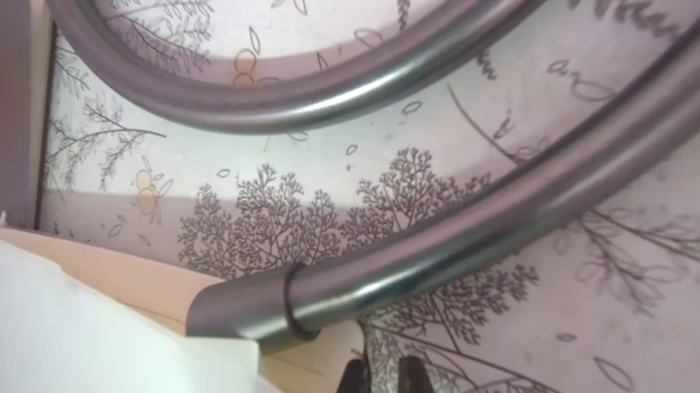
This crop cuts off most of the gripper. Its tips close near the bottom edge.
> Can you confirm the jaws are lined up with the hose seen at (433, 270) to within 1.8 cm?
Nope
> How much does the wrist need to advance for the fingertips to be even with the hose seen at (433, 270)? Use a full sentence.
For the fingertips to be even with the hose seen at (433, 270), the arm must advance 0.2 in.
